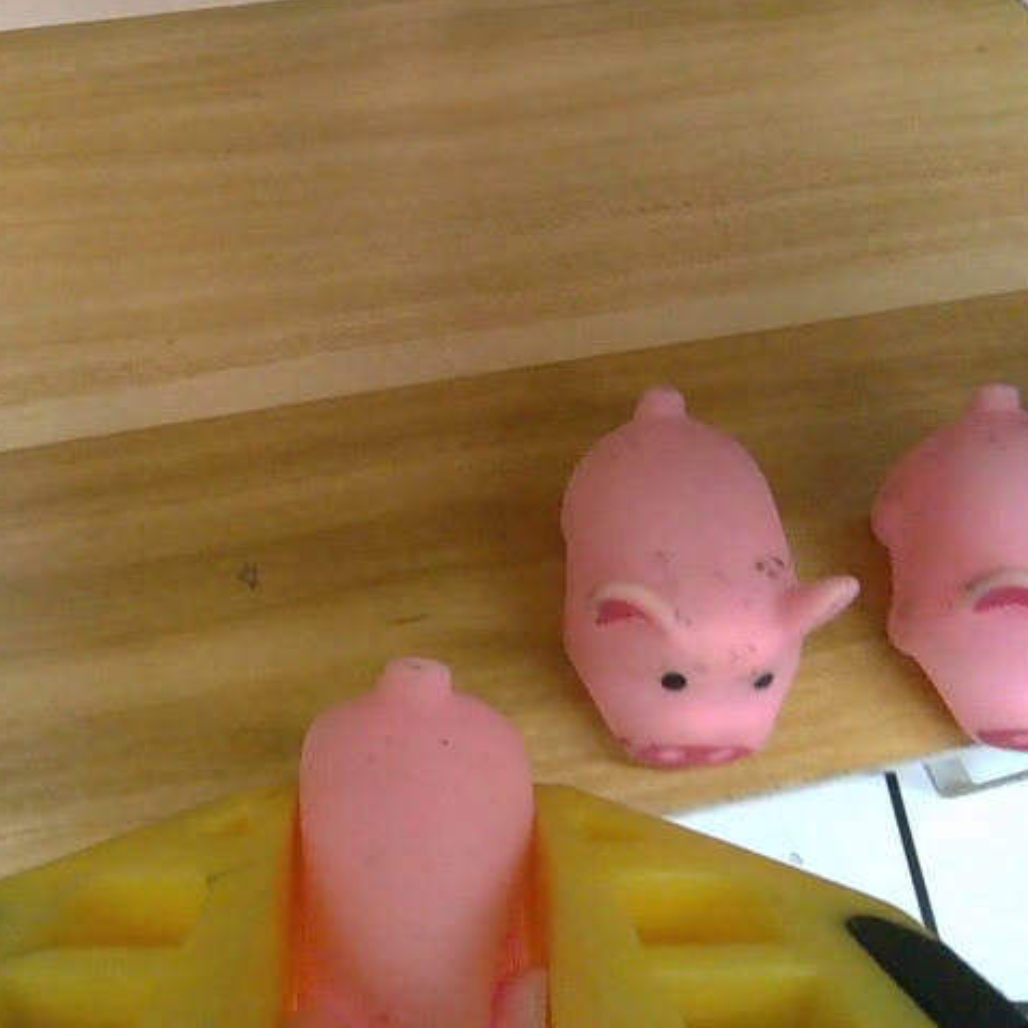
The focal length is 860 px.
the pink pig at 692,617 range from camera	4.2 inches
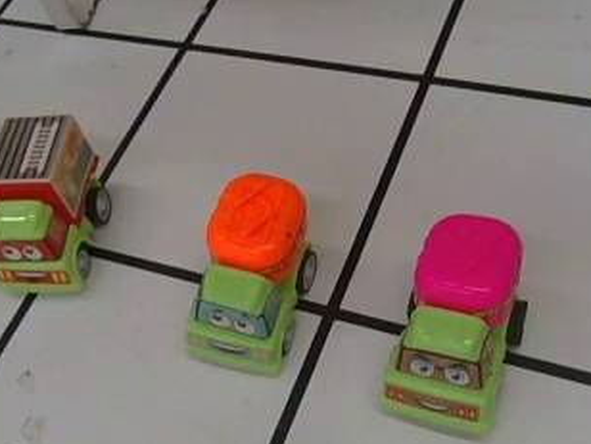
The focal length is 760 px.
the pink-topped truck at 465,306 range from camera	7.4 inches
